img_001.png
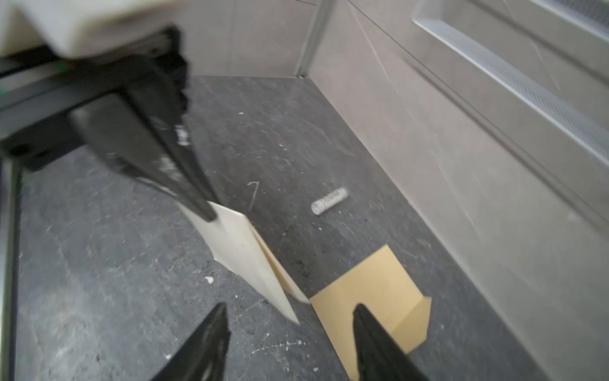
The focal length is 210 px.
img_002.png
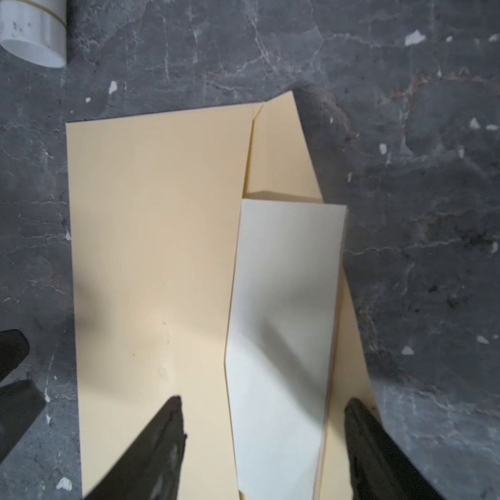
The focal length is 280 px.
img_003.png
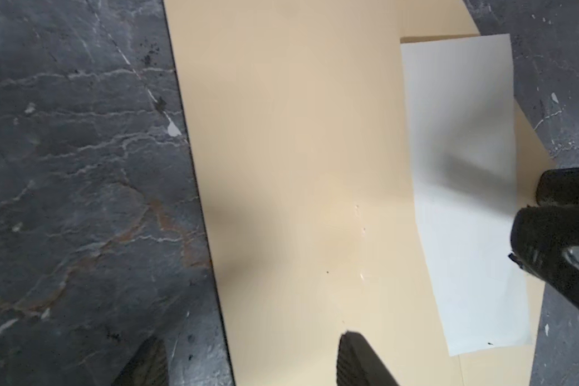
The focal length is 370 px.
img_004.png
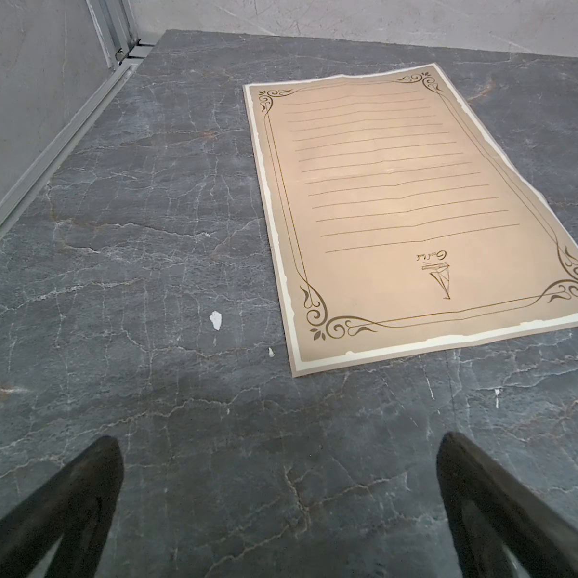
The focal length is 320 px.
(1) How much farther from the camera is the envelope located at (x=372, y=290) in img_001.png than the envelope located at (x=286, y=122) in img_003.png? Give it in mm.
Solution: 258 mm
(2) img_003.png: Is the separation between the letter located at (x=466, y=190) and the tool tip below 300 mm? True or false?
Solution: true
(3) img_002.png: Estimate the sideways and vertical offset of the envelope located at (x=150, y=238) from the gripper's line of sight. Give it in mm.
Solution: 56 mm left, 29 mm up
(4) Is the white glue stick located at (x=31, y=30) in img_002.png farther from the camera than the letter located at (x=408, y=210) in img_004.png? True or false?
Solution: false
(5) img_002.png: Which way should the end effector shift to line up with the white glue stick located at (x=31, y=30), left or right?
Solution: left
